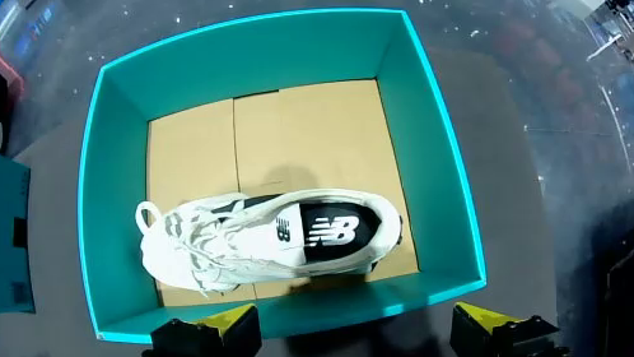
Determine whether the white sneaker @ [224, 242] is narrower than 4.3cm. No.
